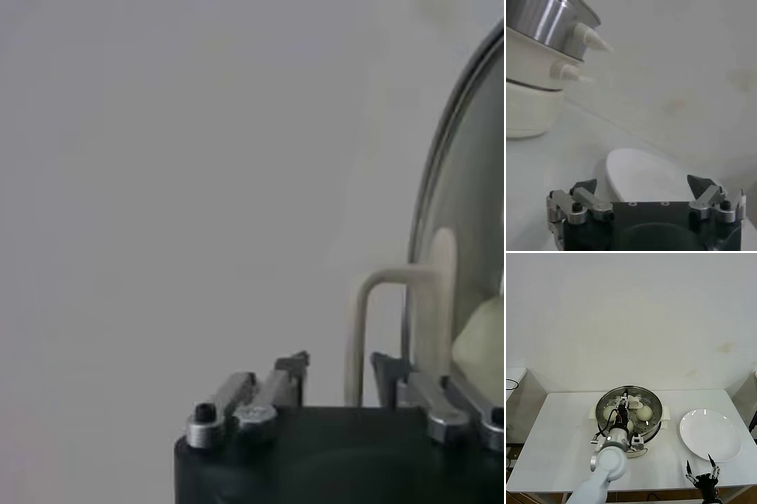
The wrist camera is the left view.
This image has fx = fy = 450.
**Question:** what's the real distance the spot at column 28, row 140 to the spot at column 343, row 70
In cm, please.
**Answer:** 38.0 cm

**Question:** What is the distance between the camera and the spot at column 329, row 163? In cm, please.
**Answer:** 52.1 cm

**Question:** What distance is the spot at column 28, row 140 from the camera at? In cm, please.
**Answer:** 58.0 cm

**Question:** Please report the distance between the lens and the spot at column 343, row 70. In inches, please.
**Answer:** 20.3 in

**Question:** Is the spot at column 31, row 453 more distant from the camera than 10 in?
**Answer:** yes

